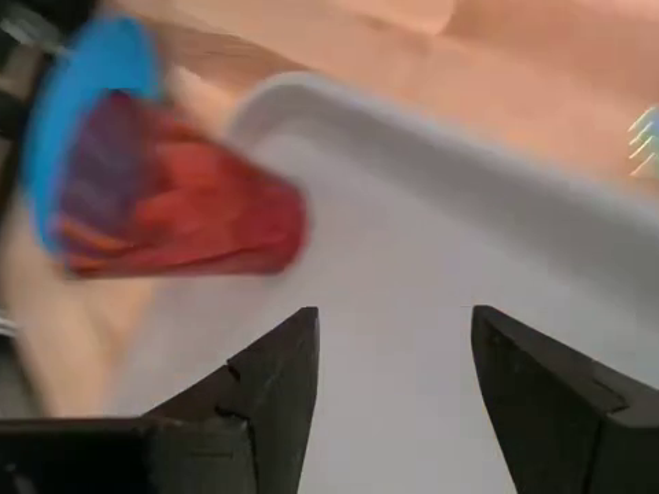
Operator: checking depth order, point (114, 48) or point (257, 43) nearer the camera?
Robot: point (257, 43)
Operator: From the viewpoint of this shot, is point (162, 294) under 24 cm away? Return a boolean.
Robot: false
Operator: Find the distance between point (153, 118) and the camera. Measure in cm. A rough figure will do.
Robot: 20 cm
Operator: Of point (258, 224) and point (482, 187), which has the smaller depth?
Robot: point (482, 187)
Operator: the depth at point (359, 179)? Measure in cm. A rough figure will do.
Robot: 26 cm
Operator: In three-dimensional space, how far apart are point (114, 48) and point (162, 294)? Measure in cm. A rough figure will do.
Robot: 28 cm
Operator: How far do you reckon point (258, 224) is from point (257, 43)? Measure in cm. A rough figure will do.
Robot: 17 cm
